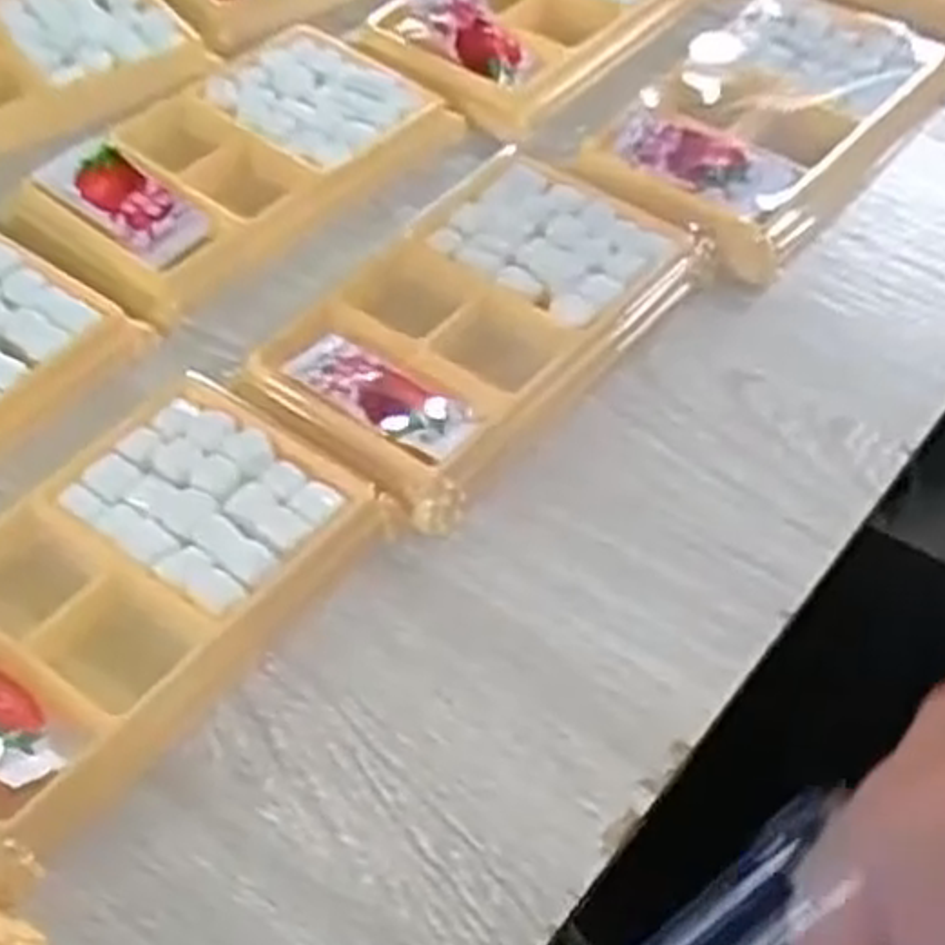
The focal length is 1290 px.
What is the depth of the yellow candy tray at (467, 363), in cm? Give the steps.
Edges: (335, 458), (614, 196)
True size ≈ 10.9 cm
Size in the image = √((614 − 335)² + (458 − 196)²) = 383 px
Depth = focal length × true size ÷ size in the image = 1290 × 10.9 ÷ 383 = 36.7 cm
